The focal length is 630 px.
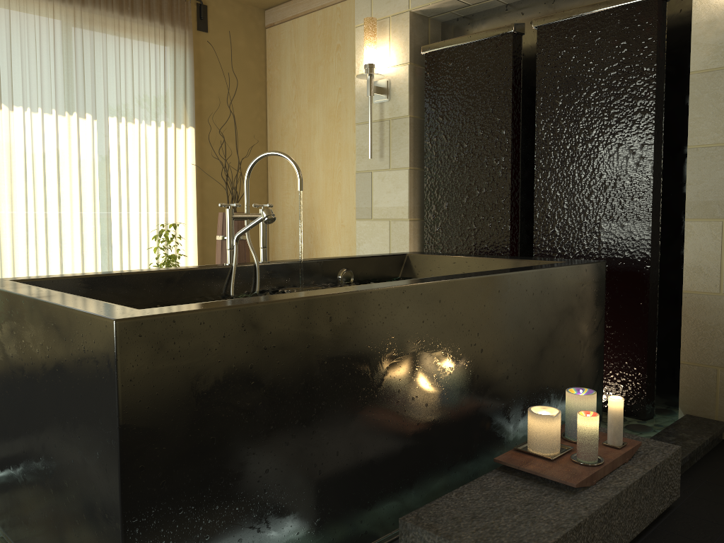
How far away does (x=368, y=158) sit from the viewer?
401 cm

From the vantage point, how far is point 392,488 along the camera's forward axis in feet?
5.78

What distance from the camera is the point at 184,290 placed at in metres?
2.35

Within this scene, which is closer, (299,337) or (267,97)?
(299,337)

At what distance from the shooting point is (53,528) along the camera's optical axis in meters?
1.48

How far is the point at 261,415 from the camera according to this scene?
1428 mm

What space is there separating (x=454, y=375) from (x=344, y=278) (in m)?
1.08

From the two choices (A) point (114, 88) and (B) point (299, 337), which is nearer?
(B) point (299, 337)

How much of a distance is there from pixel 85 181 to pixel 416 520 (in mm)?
3516

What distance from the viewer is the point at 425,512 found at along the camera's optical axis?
1571mm

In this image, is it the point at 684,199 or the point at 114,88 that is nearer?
the point at 684,199

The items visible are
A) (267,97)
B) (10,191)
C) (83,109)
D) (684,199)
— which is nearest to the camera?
(684,199)

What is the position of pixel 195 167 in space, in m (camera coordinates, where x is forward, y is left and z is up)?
(4.78, 1.27, 0.72)

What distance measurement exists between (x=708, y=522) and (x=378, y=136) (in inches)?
108

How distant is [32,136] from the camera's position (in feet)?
13.0

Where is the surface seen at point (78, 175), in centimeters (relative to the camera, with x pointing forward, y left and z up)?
(418, 189, 58)

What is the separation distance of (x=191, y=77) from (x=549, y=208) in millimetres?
2948

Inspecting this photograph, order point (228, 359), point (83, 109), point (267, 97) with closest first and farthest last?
point (228, 359) → point (83, 109) → point (267, 97)

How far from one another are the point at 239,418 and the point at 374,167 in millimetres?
2774

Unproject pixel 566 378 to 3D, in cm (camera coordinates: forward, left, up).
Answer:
(247, -81, -46)

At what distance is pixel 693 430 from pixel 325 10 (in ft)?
12.2

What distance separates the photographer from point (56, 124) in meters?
4.06

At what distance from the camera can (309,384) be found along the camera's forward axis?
153cm
